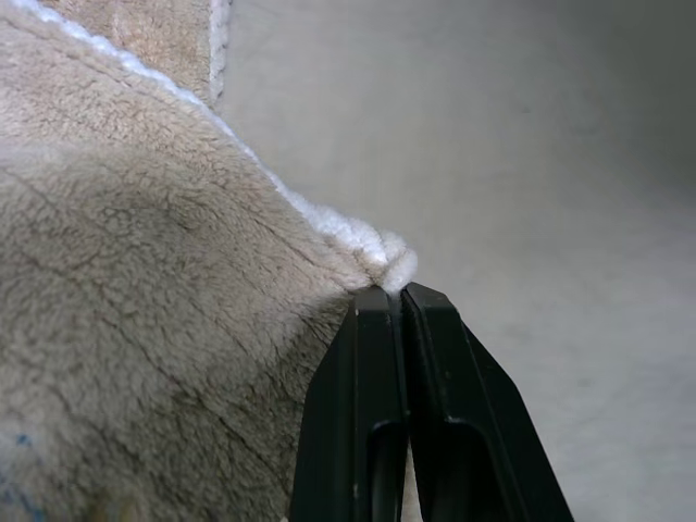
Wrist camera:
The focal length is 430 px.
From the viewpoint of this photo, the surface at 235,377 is 0.082 m away.
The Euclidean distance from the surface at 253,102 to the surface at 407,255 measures 0.073 m.
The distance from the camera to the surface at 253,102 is 0.133 m.
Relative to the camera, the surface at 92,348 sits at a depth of 0.076 m.
